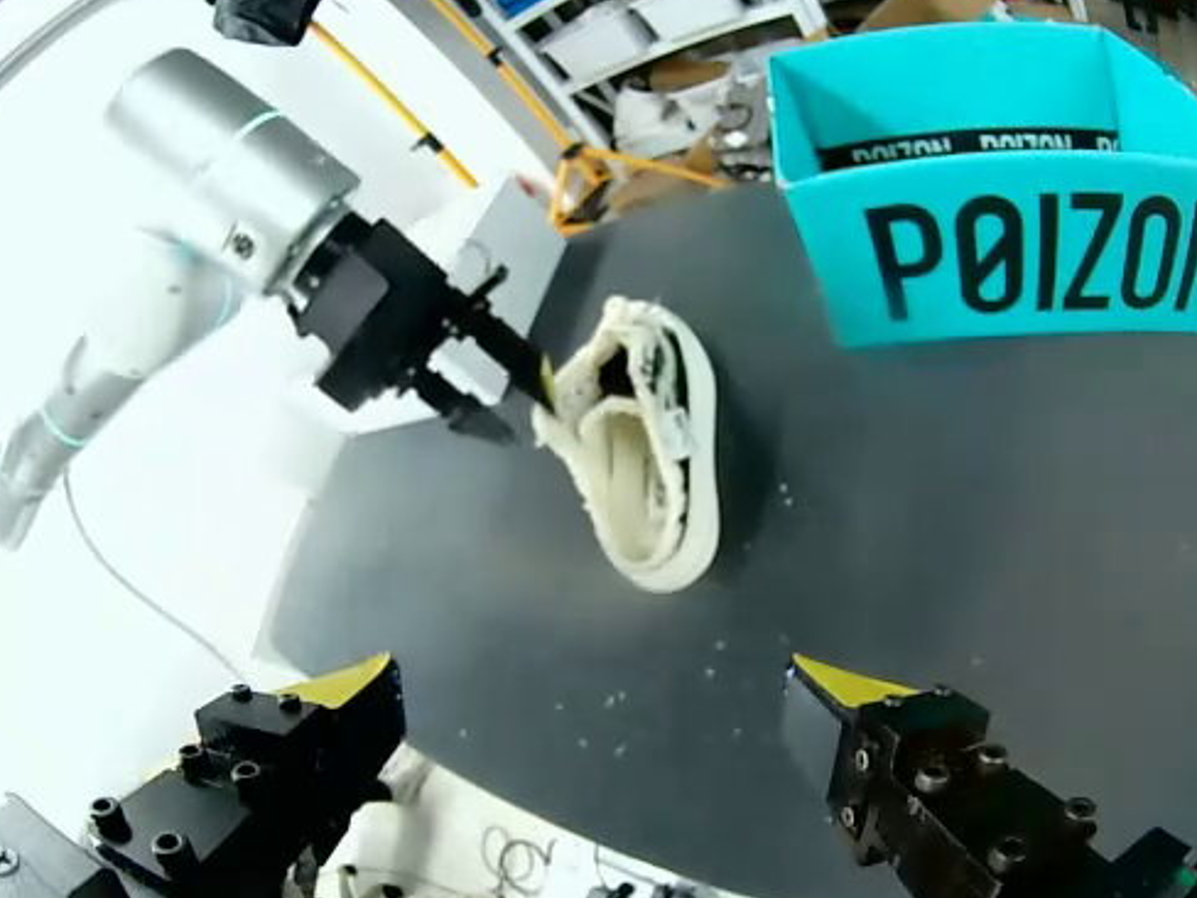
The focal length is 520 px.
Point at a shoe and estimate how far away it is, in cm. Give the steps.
Position in the image: (629, 430)
Edges: (548, 447), (715, 443)
Size in pixels = sqrt((715 - 548)^2 + (447 - 443)^2) = 167 px
True size: about 12.2 cm
Depth = focal length * true size / size in pixels = 520 * 12.2 / 167 = 38.0 cm
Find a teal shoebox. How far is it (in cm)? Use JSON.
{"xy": [989, 180], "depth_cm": 19.2}
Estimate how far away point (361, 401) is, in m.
0.26
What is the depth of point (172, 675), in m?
1.08
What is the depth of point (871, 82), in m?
0.34
